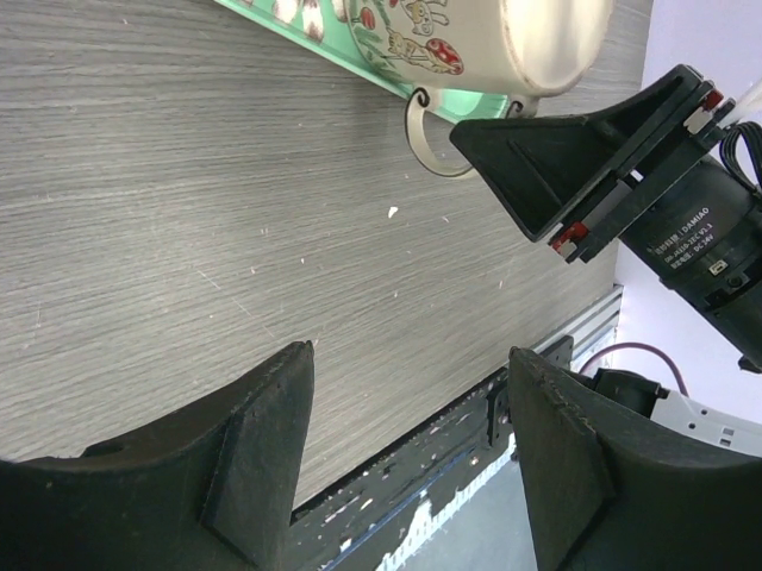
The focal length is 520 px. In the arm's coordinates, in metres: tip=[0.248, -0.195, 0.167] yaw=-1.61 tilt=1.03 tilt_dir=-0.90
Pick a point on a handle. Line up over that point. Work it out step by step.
Handle: at (426, 98)
Spot straight below the gripper: (154, 270)
Error right in the image ≈ 0.161 m
Error up in the image ≈ 0.084 m
Image right, in the arm's axes = (cos(yaw), sin(yaw)) = (cos(-1.61), sin(-1.61)) = (-0.039, -0.999)
Image up, in the arm's axes = (-sin(yaw), cos(yaw)) = (0.999, -0.039)
Move = error right × image right + error up × image up = 0.161 × (-0.039, -0.999) + 0.084 × (0.999, -0.039) = (0.078, -0.164) m
Target = tip + move = (0.248, -0.195) + (0.078, -0.164) = (0.326, -0.359) m
Length of the move = √(0.078² + (-0.164)²) = 0.182 m
Lined up already (within 0.02 m)? 0.182 ≥ 0.02, so no
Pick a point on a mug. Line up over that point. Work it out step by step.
Mug: at (513, 48)
Spot straight below the gripper: (154, 270)
Error right in the image ≈ 0.127 m
Error up in the image ≈ 0.101 m
Image right, in the arm's axes = (cos(yaw), sin(yaw)) = (cos(-1.61), sin(-1.61)) = (-0.039, -0.999)
Image up, in the arm's axes = (-sin(yaw), cos(yaw)) = (0.999, -0.039)
Move = error right × image right + error up × image up = 0.127 × (-0.039, -0.999) + 0.101 × (0.999, -0.039) = (0.096, -0.131) m
Target = tip + move = (0.248, -0.195) + (0.096, -0.131) = (0.344, -0.326) m
Length of the move = √(0.096² + (-0.131)²) = 0.162 m
Lined up already (within 0.02 m)? 0.162 ≥ 0.02, so no
